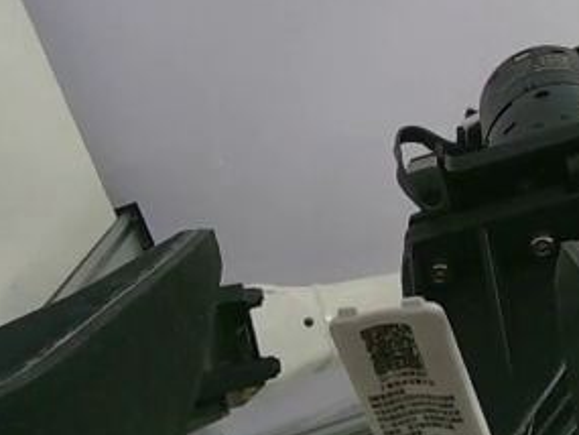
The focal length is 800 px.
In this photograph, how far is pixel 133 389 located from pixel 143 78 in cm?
70.4

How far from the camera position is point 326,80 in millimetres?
780

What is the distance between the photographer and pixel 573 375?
0.125 meters

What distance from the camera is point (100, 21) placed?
772mm

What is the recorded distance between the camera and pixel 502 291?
0.689ft

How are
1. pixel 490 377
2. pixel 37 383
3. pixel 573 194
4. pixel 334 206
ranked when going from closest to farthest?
pixel 37 383 < pixel 490 377 < pixel 573 194 < pixel 334 206

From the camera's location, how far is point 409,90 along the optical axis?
0.780m

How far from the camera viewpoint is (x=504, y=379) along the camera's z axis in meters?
0.187

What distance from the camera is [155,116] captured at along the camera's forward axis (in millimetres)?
799

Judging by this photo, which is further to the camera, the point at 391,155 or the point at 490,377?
the point at 391,155

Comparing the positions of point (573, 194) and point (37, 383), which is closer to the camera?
point (37, 383)

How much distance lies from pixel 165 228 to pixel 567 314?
727 millimetres

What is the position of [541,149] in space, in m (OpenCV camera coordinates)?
(0.072, -0.019, 0.221)

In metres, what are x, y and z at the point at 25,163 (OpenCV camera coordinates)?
(-0.201, -0.043, 0.651)

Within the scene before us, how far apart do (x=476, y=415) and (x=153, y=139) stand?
0.686m

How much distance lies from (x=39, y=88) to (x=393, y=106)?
1.059 feet

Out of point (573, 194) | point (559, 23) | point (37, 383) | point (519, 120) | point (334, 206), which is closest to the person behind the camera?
point (37, 383)

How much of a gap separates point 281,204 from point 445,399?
2.216 ft

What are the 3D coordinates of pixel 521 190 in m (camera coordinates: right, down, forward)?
(0.068, -0.008, 0.227)

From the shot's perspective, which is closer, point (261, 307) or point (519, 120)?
point (519, 120)

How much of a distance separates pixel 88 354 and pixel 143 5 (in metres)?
0.710

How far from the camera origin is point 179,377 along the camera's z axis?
0.435ft

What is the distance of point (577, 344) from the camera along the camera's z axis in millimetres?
121
